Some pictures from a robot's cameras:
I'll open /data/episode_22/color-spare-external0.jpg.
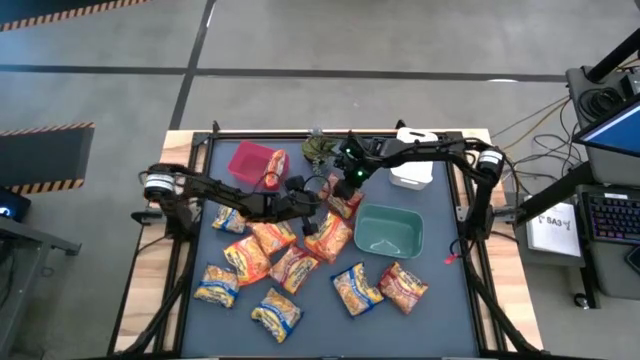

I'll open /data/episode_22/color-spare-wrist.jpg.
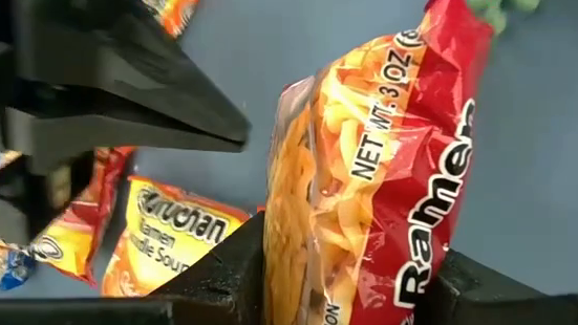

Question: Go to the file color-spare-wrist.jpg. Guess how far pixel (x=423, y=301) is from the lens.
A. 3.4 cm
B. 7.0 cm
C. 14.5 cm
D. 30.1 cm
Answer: B

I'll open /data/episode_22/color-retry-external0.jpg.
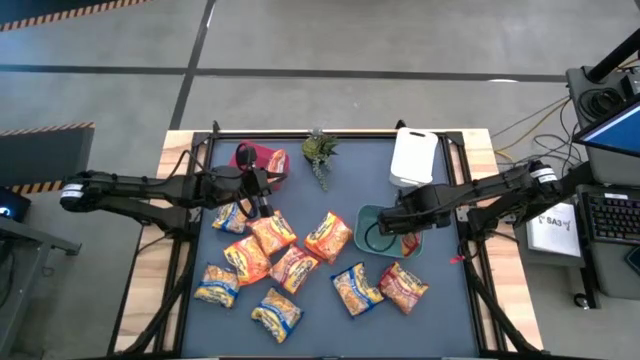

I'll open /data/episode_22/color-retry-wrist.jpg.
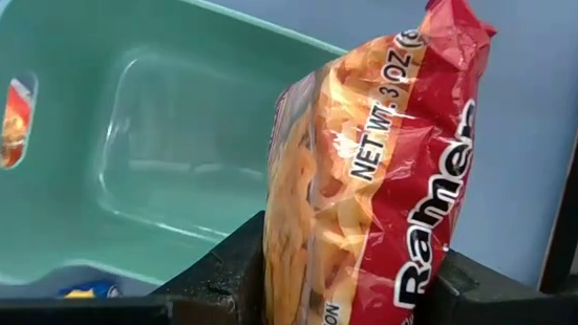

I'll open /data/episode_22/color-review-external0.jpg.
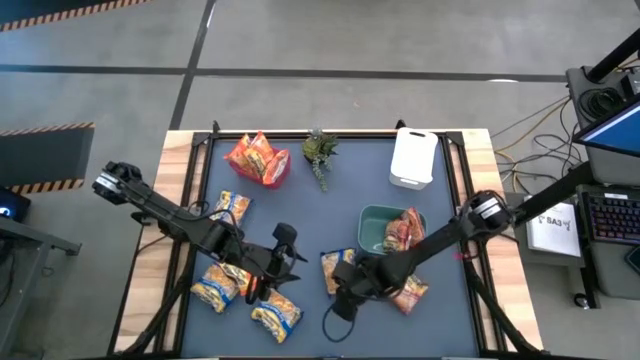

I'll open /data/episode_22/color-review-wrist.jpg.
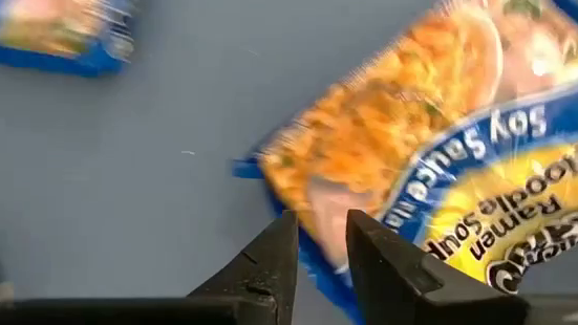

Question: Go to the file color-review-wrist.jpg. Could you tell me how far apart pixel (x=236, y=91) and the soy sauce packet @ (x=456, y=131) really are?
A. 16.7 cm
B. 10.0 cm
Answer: B

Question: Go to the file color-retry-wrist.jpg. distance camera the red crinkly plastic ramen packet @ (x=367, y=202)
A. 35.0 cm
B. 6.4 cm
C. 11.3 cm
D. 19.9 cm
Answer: B

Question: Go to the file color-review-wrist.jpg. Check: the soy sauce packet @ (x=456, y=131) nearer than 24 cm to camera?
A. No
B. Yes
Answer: B

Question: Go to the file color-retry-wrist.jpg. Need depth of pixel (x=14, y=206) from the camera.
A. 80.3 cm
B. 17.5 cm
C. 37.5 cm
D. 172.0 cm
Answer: B

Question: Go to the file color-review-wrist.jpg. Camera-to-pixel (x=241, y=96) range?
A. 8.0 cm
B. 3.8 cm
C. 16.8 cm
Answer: C

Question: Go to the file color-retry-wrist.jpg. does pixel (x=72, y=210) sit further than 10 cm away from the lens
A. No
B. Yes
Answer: B

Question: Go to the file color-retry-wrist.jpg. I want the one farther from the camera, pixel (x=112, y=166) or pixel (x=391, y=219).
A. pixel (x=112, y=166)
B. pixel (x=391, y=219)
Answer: A

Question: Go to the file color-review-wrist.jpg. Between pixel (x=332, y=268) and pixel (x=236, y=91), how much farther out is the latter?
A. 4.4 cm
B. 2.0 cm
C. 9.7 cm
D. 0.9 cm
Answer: A

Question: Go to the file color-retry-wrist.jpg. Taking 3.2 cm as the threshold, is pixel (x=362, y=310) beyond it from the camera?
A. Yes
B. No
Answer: A

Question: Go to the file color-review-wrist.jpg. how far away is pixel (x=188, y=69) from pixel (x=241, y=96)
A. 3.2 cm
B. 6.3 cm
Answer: A

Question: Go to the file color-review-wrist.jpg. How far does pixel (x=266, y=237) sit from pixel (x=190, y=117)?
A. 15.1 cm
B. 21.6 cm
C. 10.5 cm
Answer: C

